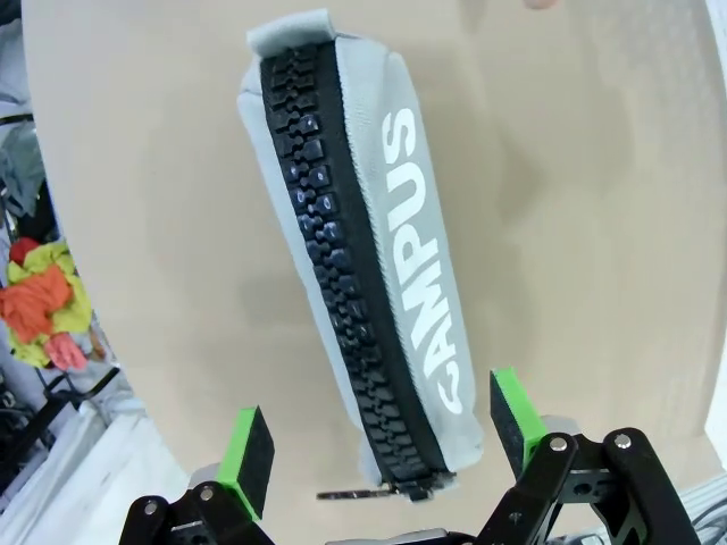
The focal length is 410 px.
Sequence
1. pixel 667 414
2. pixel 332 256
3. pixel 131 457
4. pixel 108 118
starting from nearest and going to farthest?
pixel 332 256 < pixel 108 118 < pixel 667 414 < pixel 131 457

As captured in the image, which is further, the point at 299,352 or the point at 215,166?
the point at 299,352

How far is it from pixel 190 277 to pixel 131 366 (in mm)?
95

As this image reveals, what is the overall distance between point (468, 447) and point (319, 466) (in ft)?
0.47

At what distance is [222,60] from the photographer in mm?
183

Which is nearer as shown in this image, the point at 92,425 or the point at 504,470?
the point at 504,470

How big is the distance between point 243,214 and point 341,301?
115 mm

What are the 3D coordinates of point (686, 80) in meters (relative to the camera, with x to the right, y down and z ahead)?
(0.184, -0.114, 0.164)

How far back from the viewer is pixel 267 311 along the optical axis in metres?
0.23

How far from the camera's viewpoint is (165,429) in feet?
0.92

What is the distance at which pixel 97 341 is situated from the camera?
3.732 feet

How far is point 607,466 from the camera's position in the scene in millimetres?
85

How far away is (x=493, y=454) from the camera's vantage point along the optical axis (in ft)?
0.87

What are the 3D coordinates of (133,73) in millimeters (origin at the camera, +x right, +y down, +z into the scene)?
(-130, -115, 185)

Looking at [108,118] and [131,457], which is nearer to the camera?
[108,118]

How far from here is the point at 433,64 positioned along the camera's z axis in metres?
0.18

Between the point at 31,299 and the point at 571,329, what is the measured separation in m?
1.39

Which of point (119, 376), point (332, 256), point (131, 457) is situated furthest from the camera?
point (119, 376)

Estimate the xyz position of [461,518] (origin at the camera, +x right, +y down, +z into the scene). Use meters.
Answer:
(0.079, 0.198, 0.295)

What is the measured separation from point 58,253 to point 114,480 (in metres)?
0.76

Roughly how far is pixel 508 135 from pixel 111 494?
1440mm

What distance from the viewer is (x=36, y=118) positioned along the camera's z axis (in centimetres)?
19.5

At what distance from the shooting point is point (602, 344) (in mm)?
228
